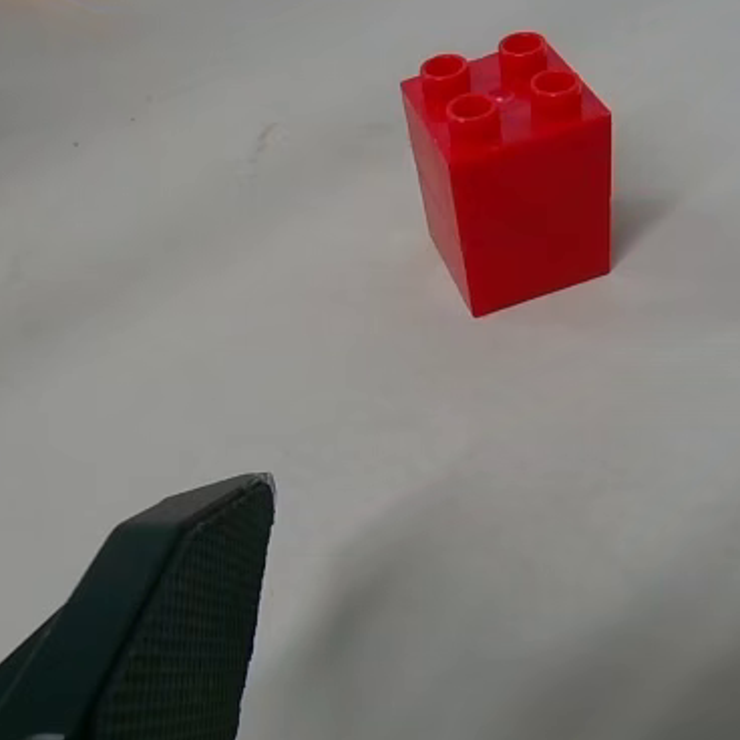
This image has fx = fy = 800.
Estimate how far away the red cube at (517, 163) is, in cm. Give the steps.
Real size ≈ 4.6 cm
Opposite edges: (486, 57), (554, 291)
Size in the image = √((554 − 486)² + (291 − 57)²) = 244 px
Distance from the camera = focal length × real size / size in the image = 800 × 4.6 / 244 = 15.1 cm
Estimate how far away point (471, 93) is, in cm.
13.7
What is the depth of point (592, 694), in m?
0.107
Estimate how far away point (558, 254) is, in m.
0.154
